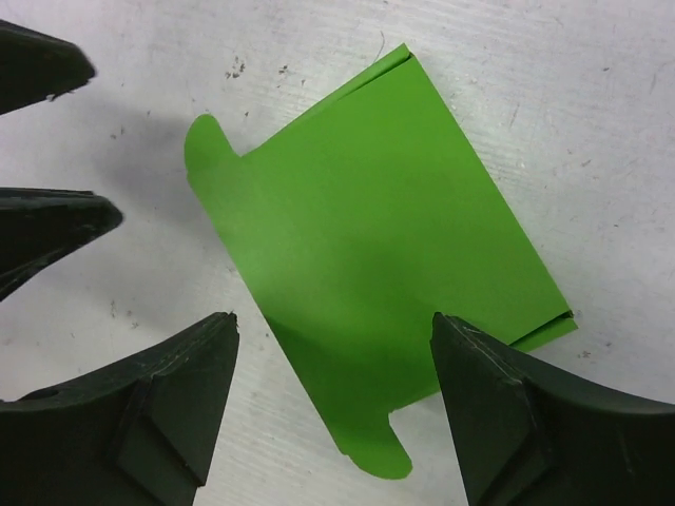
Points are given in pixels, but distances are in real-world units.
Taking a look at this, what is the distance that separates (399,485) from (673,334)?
140 mm

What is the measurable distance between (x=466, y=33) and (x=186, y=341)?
0.558 ft

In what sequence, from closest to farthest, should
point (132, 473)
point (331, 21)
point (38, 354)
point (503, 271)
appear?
point (132, 473)
point (503, 271)
point (331, 21)
point (38, 354)

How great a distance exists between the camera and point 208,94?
0.706 ft

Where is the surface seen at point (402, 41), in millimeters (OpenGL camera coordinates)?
(31, 96, -188)

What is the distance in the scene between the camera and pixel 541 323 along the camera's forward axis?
157mm

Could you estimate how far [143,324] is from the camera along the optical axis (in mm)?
236

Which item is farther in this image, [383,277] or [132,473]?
[383,277]

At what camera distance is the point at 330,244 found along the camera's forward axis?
0.161m

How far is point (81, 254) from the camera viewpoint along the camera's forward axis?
0.800ft

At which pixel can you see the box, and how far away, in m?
(380, 242), 0.158 m

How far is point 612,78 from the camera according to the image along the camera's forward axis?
0.168 m

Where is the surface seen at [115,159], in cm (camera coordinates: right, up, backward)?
(-12.4, 5.2, -23.3)

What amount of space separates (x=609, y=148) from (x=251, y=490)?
0.799 feet

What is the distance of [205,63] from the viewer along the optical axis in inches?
8.43

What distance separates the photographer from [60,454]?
6.0 centimetres

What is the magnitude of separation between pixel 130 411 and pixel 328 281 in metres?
0.092

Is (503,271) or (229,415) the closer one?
(503,271)
